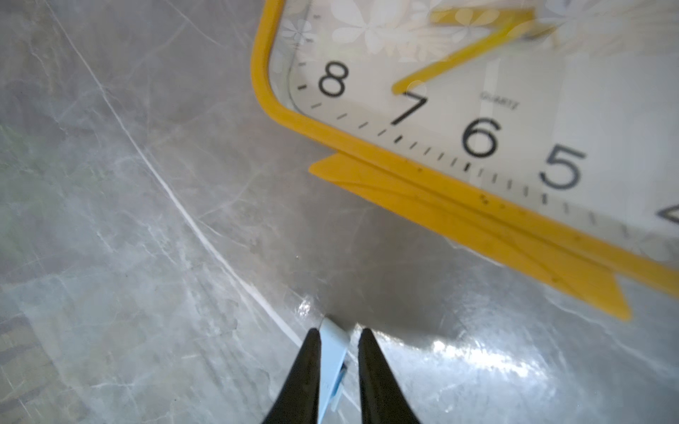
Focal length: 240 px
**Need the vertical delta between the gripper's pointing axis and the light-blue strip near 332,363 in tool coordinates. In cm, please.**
It's 2.8 centimeters down.

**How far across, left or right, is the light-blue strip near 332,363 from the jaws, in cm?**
Best guess: 0.3 centimeters to the left.

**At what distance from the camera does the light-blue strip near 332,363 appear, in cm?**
11.7 centimeters or so.

